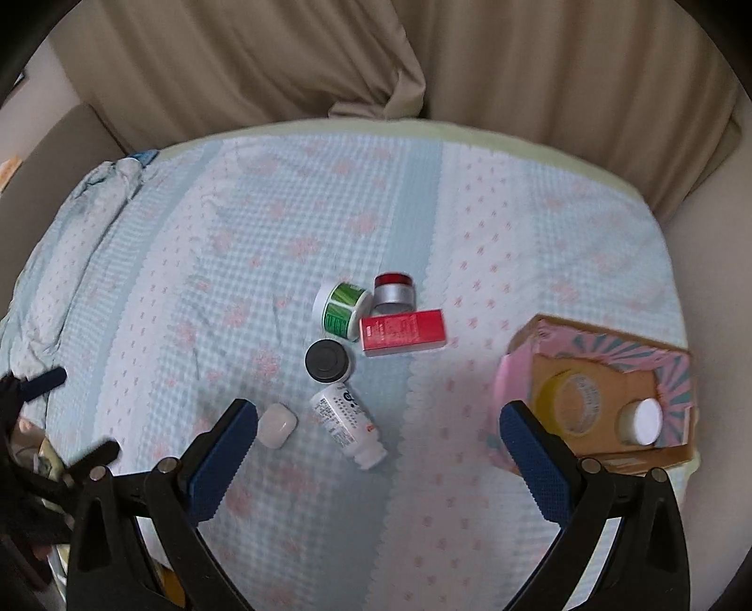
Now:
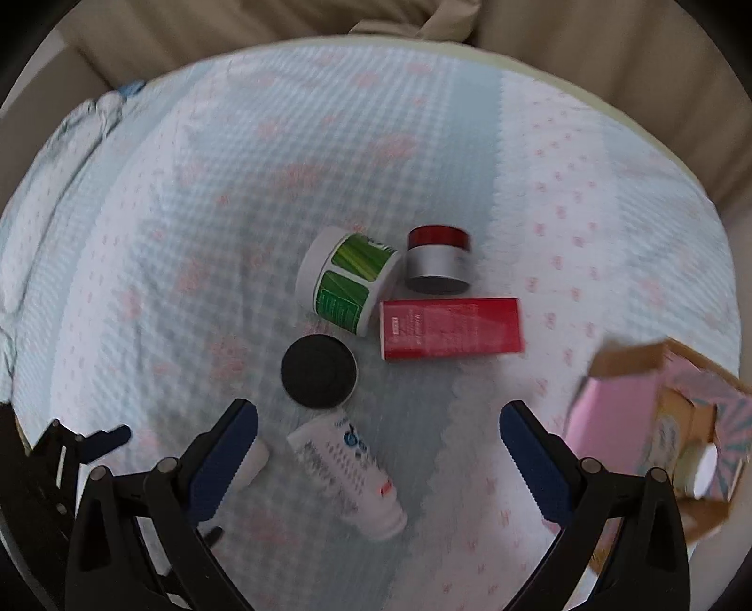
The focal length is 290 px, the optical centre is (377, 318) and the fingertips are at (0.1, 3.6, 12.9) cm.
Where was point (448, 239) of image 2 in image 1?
[397, 280]
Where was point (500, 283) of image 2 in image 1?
[436, 303]
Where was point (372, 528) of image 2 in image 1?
[363, 457]
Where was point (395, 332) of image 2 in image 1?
[368, 334]
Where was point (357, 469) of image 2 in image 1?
[352, 414]
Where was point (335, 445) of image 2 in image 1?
[338, 399]
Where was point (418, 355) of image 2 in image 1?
[383, 346]
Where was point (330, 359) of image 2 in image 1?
[333, 352]
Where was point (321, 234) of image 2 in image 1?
[323, 285]
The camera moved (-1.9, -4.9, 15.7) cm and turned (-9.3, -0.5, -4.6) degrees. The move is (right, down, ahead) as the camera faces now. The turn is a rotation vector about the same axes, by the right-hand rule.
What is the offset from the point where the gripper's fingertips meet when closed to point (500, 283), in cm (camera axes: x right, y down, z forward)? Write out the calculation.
Match in image 1: (436, 303)
Lens distortion: too large to triangulate
Depth by eye ≈ 24.1 cm
Right of the camera ≈ 11.1 cm
Down from the camera ≈ -3.2 cm
Offset = (right, down, depth) − fingertips = (11.1, -3.2, 24.1) − (0.1, 3.6, 12.9) = (11.0, -6.8, 11.2) cm
Between the fingers? no
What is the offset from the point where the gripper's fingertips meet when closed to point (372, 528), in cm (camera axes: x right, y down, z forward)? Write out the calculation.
Match in image 1: (363, 457)
Lens distortion: too large to triangulate
Depth by eye ≈ 18.0 cm
Right of the camera ≈ -0.4 cm
Down from the camera ≈ 16.1 cm
Offset = (right, down, depth) − fingertips = (-0.4, 16.1, 18.0) − (0.1, 3.6, 12.9) = (-0.5, 12.5, 5.1) cm
Between the fingers? no
